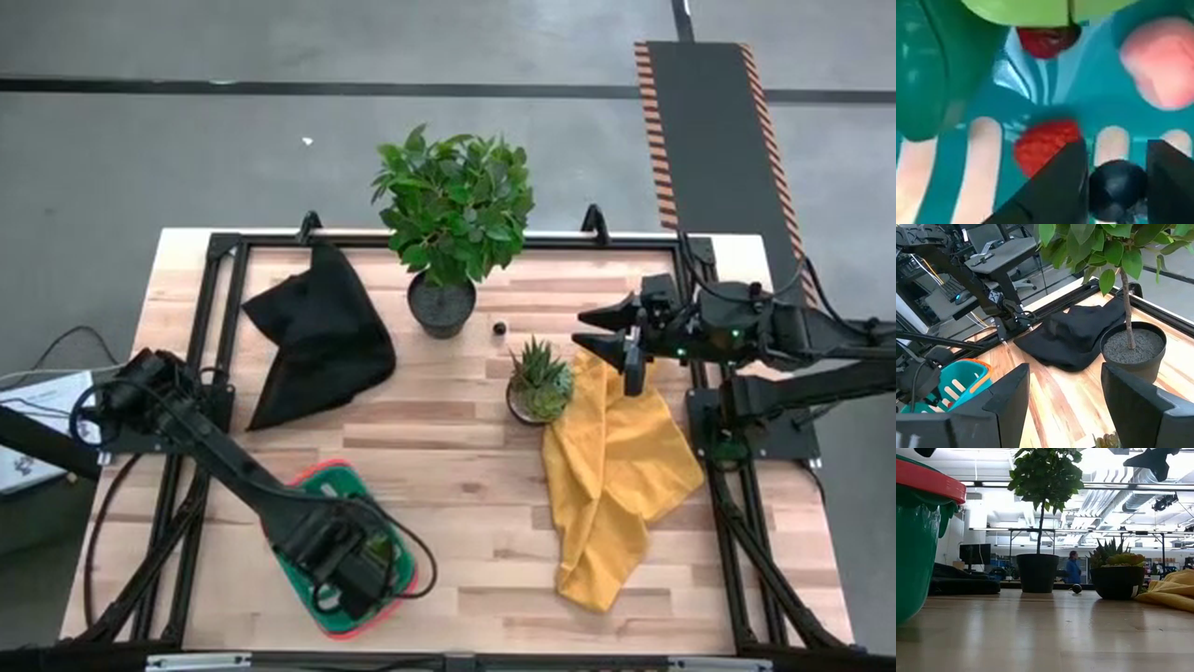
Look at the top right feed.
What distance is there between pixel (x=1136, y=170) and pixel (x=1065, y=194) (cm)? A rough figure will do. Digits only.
3

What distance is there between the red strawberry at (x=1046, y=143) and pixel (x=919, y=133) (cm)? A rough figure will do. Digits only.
5

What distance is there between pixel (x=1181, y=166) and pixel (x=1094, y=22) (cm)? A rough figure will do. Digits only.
10

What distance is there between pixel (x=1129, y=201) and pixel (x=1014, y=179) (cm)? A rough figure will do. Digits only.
10

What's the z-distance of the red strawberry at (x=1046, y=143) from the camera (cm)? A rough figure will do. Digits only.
19

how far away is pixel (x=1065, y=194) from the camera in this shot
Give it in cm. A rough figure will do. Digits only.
8

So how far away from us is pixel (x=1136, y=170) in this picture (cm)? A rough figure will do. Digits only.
11

